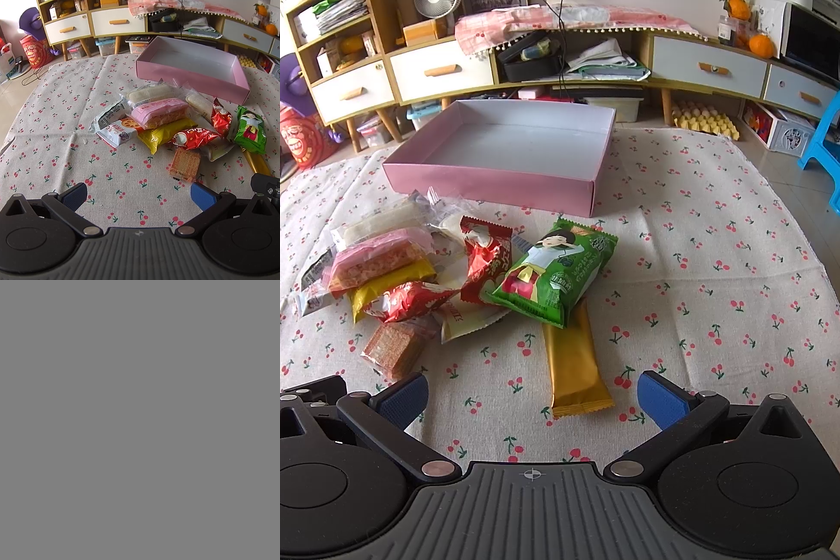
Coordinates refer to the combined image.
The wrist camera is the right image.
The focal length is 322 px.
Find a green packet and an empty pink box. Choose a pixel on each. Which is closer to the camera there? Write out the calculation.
Green packet: at (554, 276), depth: about 20.5 cm
Empty pink box: at (515, 147), depth: about 40.5 cm
Compare the depths: 20.5 < 40.5
Closer: green packet
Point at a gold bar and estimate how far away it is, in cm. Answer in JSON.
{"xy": [574, 366], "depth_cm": 21.1}
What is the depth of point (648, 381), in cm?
11.9
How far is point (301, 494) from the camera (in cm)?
3.9
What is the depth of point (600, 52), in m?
0.855
